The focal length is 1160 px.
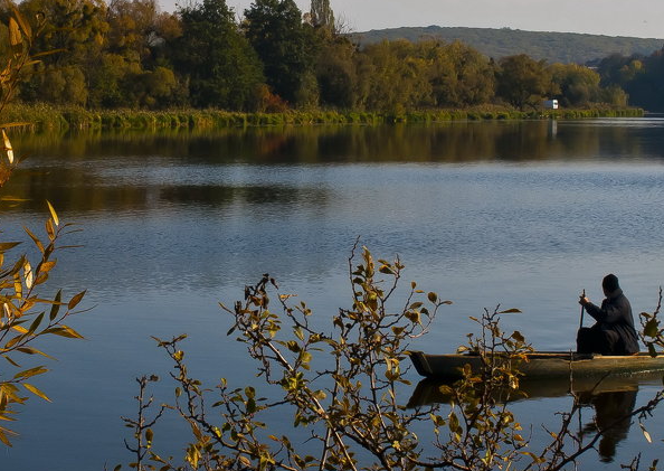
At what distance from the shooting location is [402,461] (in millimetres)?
4840

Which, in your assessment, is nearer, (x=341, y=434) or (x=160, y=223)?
(x=341, y=434)

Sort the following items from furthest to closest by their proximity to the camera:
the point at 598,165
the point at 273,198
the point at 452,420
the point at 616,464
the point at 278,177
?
the point at 598,165 → the point at 278,177 → the point at 273,198 → the point at 616,464 → the point at 452,420

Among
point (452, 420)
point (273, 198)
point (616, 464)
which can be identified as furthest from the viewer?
point (273, 198)

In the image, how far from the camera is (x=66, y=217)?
29.7 metres

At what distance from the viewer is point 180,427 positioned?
40.4 ft

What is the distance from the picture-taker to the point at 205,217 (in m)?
31.4

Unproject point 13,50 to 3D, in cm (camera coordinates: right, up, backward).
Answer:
(-88, 51, -314)

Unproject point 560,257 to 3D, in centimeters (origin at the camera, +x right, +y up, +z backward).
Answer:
(493, -48, -2567)

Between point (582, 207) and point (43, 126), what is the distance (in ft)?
156

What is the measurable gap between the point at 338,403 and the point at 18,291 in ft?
4.97

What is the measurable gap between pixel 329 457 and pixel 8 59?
2281 millimetres

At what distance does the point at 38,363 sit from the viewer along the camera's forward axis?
15193 millimetres

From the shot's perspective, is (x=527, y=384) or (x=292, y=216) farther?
(x=292, y=216)

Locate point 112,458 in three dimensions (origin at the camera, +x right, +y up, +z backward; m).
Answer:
(-2.17, -2.20, -11.35)

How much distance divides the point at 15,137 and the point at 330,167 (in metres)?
25.4

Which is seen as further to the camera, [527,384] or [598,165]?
[598,165]

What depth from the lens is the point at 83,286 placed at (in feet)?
66.1

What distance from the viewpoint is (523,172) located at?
51936 millimetres

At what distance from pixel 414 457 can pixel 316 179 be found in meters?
41.0

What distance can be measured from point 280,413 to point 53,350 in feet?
15.2

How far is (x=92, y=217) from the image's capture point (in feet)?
99.1

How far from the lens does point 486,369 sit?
496cm
